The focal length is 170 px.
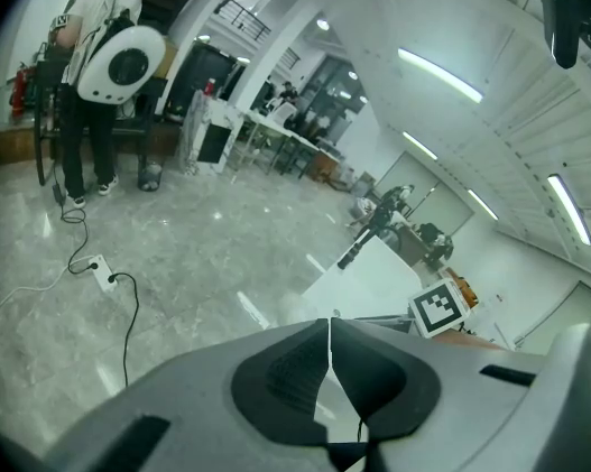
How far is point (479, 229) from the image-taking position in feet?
11.81

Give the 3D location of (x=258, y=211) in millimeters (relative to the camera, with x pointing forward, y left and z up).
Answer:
(1885, 412, 272)

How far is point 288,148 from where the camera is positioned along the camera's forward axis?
10.145 ft

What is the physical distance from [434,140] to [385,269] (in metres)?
4.34

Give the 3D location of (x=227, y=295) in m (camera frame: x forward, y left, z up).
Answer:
(1.009, 0.428, -0.363)

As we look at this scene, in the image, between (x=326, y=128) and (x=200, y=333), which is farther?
(x=326, y=128)

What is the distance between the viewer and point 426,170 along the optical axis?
4441 millimetres

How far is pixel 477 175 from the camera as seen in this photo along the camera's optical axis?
267.2cm

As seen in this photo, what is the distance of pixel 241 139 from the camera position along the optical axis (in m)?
2.66

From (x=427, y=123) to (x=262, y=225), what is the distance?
172.05 inches

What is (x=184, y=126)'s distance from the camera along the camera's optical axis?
62.22 inches

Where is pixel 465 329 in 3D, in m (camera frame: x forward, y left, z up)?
(2.344, -3.701, -2.129)

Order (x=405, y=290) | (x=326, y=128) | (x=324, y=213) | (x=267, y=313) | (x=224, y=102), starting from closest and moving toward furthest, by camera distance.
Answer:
1. (x=267, y=313)
2. (x=405, y=290)
3. (x=224, y=102)
4. (x=324, y=213)
5. (x=326, y=128)

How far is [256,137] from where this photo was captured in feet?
9.35

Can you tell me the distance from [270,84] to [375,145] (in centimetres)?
448.3

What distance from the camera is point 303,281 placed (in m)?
1.42

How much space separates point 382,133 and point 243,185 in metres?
5.41

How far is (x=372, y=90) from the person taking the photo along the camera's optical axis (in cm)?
325.1

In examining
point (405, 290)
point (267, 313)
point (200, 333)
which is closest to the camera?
point (200, 333)

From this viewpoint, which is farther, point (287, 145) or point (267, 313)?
point (287, 145)

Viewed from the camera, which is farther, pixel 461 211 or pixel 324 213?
pixel 461 211

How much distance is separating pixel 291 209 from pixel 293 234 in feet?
1.86

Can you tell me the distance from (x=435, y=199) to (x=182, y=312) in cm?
659.3
